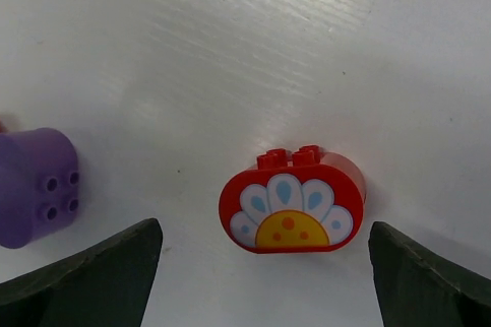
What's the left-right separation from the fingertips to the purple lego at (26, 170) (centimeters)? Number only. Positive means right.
-12.2
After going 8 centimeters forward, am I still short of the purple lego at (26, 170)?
no
